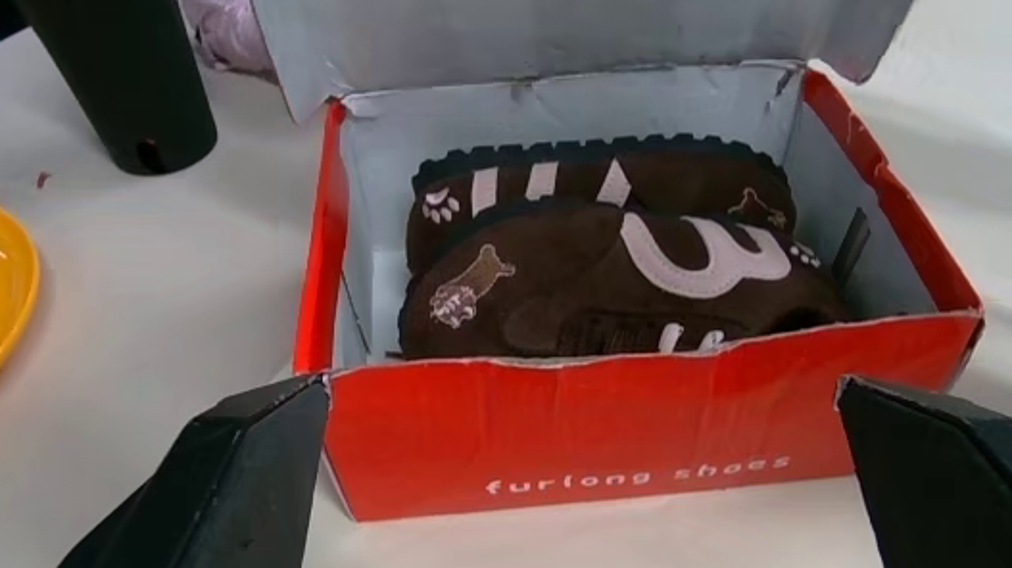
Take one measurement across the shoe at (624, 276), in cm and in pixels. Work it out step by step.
Actual span ≈ 13.3 cm
Endpoints: (413, 279), (825, 274)
Span in the image = √((825 - 413)² + (279 - 274)²) = 412 px
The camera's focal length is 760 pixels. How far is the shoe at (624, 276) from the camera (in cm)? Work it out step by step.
Distance from the camera = focal length · actual span / span in the image = 760 · 13.3 / 412 = 24.5 cm
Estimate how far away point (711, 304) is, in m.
0.221
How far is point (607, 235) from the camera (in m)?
0.236
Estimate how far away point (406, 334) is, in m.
0.245
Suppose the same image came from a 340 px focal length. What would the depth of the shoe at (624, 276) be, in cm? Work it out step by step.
Distance from the camera = focal length · actual span / span in the image = 340 · 13.3 / 412 = 11.0 cm
